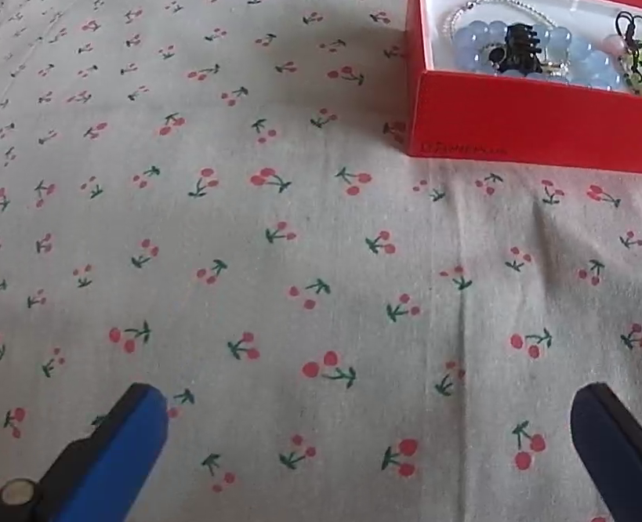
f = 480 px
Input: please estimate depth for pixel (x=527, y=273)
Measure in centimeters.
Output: ~18.3 centimeters
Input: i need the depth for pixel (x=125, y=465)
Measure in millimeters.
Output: ~86 millimeters
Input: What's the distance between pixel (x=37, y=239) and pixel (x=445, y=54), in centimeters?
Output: ~20.9 centimeters
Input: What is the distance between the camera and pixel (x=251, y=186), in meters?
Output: ~0.206 meters
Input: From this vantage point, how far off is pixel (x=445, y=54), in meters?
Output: ~0.192 meters
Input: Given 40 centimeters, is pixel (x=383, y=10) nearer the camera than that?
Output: Yes
